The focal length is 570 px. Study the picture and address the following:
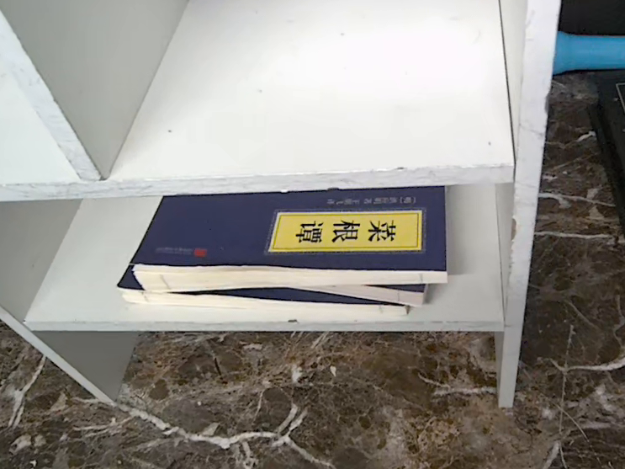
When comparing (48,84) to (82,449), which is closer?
(48,84)

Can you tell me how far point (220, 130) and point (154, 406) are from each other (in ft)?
0.918

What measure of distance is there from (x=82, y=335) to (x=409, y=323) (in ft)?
0.839

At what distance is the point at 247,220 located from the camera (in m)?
0.359

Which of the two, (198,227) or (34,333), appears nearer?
(198,227)

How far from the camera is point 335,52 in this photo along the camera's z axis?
0.289 metres

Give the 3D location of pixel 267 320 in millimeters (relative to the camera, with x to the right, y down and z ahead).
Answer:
(-25, 49, 361)

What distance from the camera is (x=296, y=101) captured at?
27.3 cm

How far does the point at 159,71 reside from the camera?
310mm

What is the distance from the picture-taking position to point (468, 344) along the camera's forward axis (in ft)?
1.454

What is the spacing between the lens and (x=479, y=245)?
355 mm

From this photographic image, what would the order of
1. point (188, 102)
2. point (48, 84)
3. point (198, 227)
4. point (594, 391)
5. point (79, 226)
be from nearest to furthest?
point (48, 84) → point (188, 102) → point (198, 227) → point (594, 391) → point (79, 226)

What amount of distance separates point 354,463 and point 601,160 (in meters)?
0.345

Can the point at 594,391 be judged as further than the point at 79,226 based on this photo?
No

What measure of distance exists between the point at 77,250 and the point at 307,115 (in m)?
0.233

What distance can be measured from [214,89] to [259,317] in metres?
0.136

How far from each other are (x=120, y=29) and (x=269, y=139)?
88 millimetres

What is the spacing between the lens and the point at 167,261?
13.67 inches

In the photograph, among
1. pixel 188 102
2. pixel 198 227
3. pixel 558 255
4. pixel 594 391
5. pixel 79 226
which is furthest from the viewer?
pixel 558 255

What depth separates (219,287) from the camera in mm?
352

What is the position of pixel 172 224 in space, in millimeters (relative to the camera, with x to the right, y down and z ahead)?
(-84, -7, 366)

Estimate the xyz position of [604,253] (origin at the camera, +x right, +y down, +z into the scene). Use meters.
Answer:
(0.252, 0.016, 0.458)

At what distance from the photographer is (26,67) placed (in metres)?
0.231
